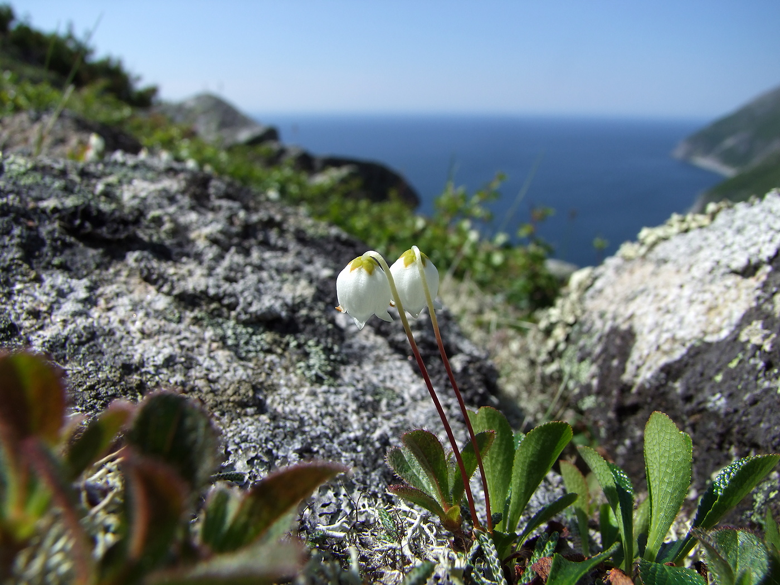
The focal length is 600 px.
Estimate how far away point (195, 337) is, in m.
0.147
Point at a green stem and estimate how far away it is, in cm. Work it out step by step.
Location: (452, 381)
Opposite edges: (413, 245), (492, 531)
Apparent span = √((492 − 413)² + (531 − 245)²) = 297 px
Physical span ≈ 6.0 cm
Distance = focal length × physical span ÷ apparent span = 600 × 6.0 ÷ 297 = 12.1 cm
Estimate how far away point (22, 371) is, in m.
0.101
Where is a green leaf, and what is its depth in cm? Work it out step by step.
Location: (664, 477)
Opposite edges: (655, 559), (668, 417)
Apparent span = √((668 − 655)² + (559 − 417)²) = 143 px
Physical span ≈ 3.0 cm
Distance = focal length × physical span ÷ apparent span = 600 × 3.0 ÷ 143 = 12.6 cm
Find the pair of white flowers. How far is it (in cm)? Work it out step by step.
Location: (380, 288)
Opposite edges: (337, 296), (438, 274)
Apparent span = √((438 − 337)² + (296 − 274)²) = 103 px
Physical span ≈ 2.1 cm
Distance = focal length × physical span ÷ apparent span = 600 × 2.1 ÷ 103 = 12.2 cm
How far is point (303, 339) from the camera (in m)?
0.156
